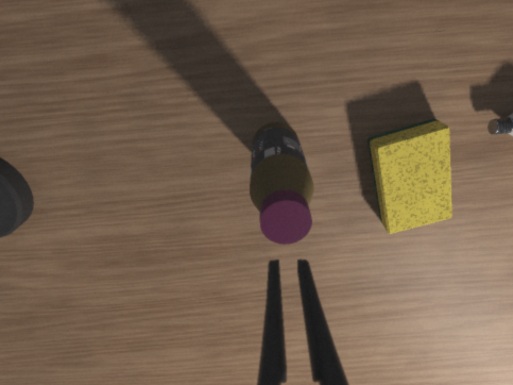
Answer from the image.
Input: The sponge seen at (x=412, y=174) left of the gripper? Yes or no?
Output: No.
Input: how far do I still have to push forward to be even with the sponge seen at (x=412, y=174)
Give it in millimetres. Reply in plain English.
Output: In the pointing direction, the distance still to close between the jaws and the sponge seen at (x=412, y=174) is 172 mm.
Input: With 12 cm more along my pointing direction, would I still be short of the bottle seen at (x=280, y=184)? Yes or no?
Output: No.
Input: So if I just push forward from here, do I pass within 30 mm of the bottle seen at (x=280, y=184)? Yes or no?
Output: Yes.
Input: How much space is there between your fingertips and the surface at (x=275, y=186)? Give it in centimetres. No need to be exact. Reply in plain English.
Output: The surface at (x=275, y=186) lies roughly 8 cm from the fingertips.
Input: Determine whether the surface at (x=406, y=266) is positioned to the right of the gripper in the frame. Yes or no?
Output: Yes.
